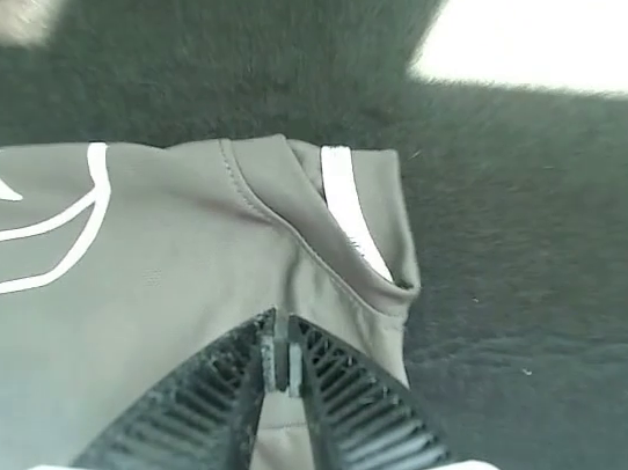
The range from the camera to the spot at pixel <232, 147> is 15.9 centimetres.
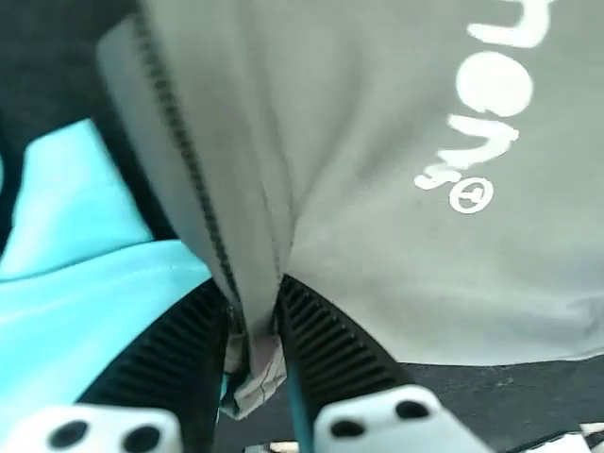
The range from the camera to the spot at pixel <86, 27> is 10.1 centimetres.
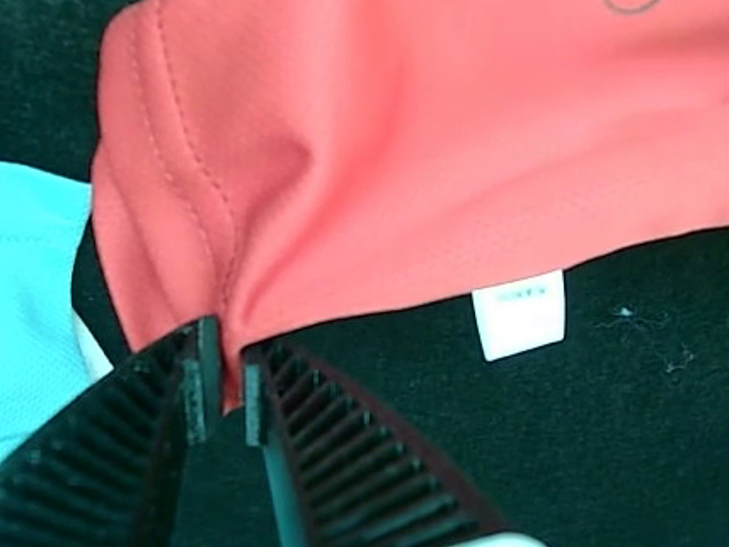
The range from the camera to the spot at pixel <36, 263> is 18.3 centimetres.
